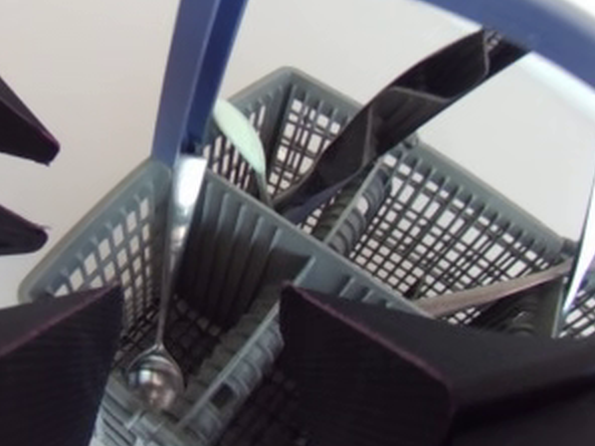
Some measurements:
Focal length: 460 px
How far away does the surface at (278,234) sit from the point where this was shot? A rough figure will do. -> Roughly 152 millimetres.
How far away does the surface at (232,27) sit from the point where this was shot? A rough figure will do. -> Roughly 110 millimetres.
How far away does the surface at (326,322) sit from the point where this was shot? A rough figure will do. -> Roughly 94 millimetres.
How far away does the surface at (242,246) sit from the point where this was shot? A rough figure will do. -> Roughly 166 millimetres.
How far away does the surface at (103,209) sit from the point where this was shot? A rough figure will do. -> Roughly 135 millimetres.
